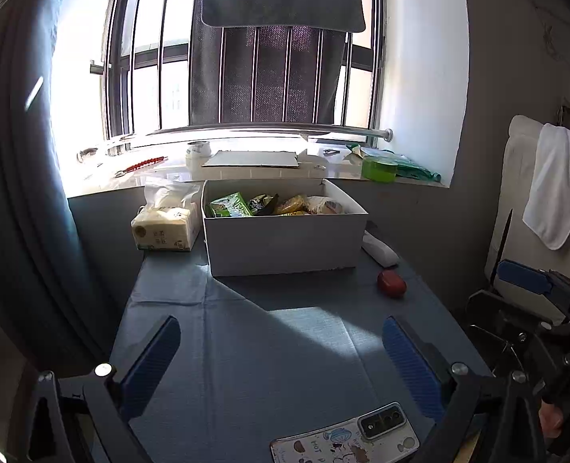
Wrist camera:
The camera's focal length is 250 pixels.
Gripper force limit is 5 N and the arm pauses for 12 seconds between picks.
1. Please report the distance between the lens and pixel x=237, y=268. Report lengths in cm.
42.9 cm.
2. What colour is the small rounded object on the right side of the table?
It is dark red.
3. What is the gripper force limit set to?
5 N
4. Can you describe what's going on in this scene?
A cloth-covered table stands in front of a bright, barred window, with an open box of packets at its far end. Various small items sit on the windowsill, a curtain hangs on the left, and a patterned phone is at the near edge. Dark gripper parts with blue pads reach in from both sides.
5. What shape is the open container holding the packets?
It is a rectangular box.
